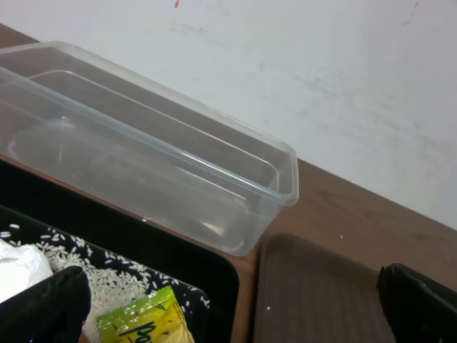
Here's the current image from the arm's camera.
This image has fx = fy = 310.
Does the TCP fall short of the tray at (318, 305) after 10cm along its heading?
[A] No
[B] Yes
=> [B] Yes
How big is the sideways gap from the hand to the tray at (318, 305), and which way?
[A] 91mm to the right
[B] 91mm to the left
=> [A] 91mm to the right
